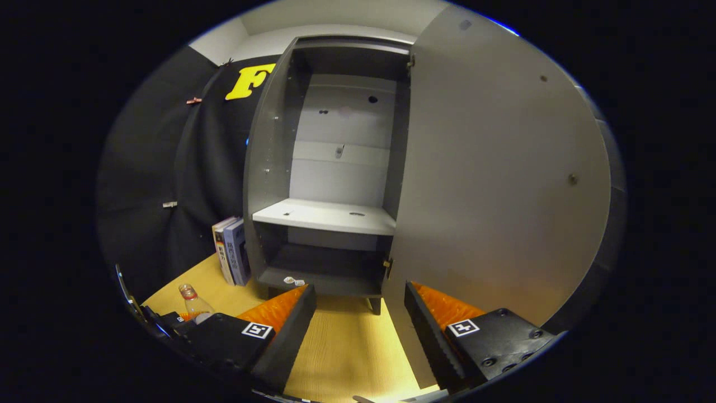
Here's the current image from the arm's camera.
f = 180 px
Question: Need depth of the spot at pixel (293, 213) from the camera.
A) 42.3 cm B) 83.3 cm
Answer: A)

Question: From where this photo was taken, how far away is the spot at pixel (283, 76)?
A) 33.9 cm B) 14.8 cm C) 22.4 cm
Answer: A)

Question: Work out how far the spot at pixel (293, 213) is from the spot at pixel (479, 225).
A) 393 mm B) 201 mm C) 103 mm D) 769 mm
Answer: A)

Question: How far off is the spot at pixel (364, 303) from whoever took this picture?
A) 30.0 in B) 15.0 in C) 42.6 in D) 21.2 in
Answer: D)

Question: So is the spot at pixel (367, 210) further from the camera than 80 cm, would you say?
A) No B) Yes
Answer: A)

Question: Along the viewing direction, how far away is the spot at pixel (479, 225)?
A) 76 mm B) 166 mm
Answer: B)

